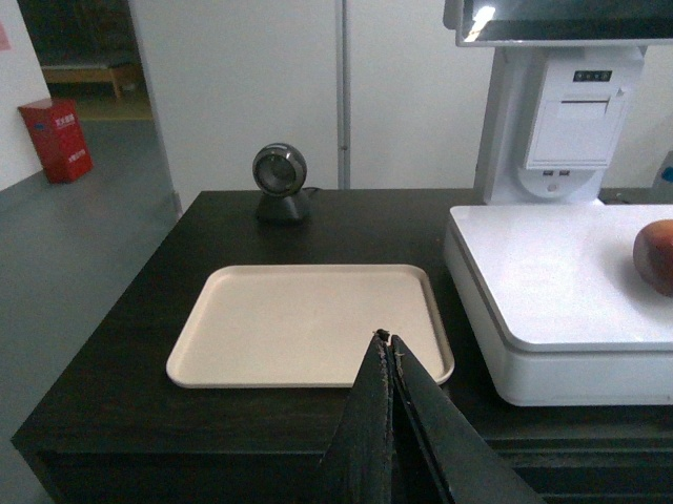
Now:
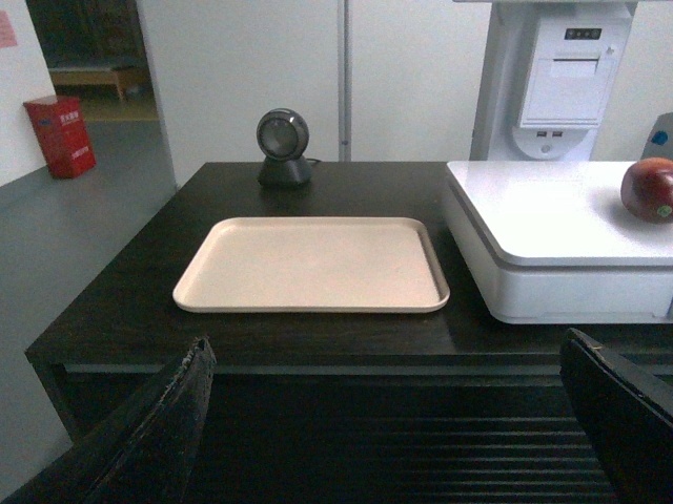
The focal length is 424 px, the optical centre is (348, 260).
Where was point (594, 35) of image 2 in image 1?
[604, 77]
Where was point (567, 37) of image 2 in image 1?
[576, 79]
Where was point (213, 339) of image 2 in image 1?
[209, 422]
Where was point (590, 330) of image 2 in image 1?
[601, 410]
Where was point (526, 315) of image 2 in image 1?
[534, 398]
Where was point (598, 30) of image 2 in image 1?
[609, 73]
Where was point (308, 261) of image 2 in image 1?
[307, 320]
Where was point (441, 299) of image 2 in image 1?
[445, 372]
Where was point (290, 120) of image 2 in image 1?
[287, 156]
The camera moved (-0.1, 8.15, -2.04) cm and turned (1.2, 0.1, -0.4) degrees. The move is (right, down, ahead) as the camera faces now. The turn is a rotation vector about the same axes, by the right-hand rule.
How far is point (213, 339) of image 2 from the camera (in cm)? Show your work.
Same point in image 1: (209, 422)
Lens distortion: small
With the camera's turn undone = (209, 422) rotated by (-1.2, -0.1, 0.4) degrees = (206, 431)
Disparity in y = 431 - 339 = 92 px
Pixels from centre = 431 - 260 = 171 px
Depth = (focal length * move down - pixels from centre * move ahead) / disparity = (424 * 8.15 - 171 * (-2.04)) / 92 = (3455.6 - (-348.84)) / 92 = 3804.44 / 92 = 41.4 cm
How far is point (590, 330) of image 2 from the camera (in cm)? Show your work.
Same point in image 1: (601, 410)
Lens distortion: small
With the camera's turn undone = (601, 410) rotated by (-1.2, -0.1, 0.4) degrees = (601, 422)
Disparity in y = 422 - 330 = 92 px
Pixels from centre = 422 - 260 = 162 px
Depth = (focal length * move down - pixels from centre * move ahead) / disparity = (424 * 8.15 - 162 * (-2.04)) / 92 = (3455.6 - (-330.48)) / 92 = 3786.08 / 92 = 41.2 cm
